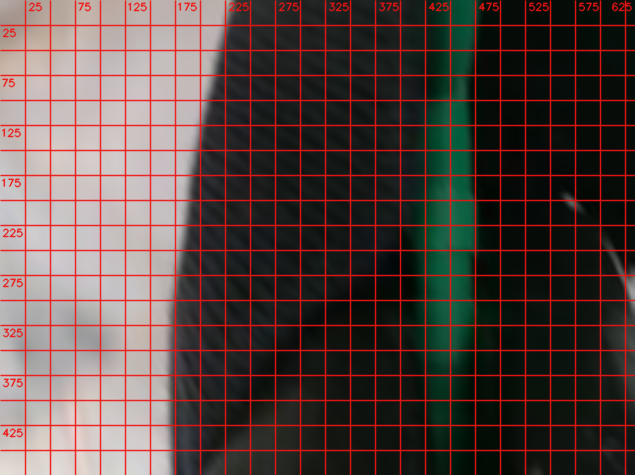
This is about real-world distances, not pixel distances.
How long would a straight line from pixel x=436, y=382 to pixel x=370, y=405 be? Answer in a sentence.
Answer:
Measured point to point, pixel x=436, y=382 and pixel x=370, y=405 are 1.1 centimetres apart.
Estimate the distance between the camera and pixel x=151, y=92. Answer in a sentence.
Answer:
The depth at pixel x=151, y=92 is 66.9 centimetres.
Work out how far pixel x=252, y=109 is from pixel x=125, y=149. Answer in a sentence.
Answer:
Pixel x=252, y=109 and pixel x=125, y=149 sit about 60.4 centimetres from each other.
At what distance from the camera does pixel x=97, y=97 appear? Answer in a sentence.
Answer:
Relative to the camera, pixel x=97, y=97 sits at a depth of 67.5 centimetres.
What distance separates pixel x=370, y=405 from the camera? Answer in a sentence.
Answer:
In camera coordinates, pixel x=370, y=405 has a depth of 6.3 centimetres.
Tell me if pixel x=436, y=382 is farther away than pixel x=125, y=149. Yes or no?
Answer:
No.
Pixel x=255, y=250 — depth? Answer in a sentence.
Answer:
The distance between the camera and pixel x=255, y=250 comes out to 7.6 centimetres.
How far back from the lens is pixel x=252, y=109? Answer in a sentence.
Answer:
The depth of pixel x=252, y=109 is 7.9 centimetres.
